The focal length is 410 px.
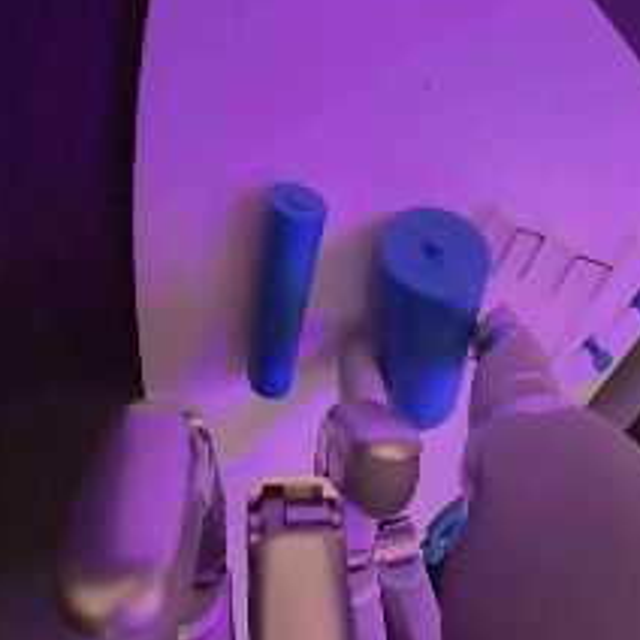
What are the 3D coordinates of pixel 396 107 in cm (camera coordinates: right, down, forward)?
(1.7, -4.5, 10.2)

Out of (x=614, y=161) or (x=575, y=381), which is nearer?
(x=614, y=161)

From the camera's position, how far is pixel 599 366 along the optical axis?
0.21 m

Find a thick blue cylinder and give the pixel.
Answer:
(430, 312)

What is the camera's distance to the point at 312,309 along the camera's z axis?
13.1 cm

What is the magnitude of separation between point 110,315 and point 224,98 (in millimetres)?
54

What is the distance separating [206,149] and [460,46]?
0.07 metres

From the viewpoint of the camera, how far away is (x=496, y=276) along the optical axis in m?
0.14

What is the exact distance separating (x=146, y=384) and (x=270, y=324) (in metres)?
0.04

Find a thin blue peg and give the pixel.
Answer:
[288, 285]

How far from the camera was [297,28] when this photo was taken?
0.08 meters

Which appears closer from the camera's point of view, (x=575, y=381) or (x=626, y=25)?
(x=626, y=25)

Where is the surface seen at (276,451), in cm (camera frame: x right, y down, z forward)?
(-1.9, 4.2, 16.5)

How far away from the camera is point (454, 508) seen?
31.1 centimetres

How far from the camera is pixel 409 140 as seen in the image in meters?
0.11

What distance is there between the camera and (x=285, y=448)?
16.7 centimetres

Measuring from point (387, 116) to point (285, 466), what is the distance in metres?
0.12

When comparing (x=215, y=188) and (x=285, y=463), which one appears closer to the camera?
(x=215, y=188)

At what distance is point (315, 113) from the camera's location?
3.82 inches
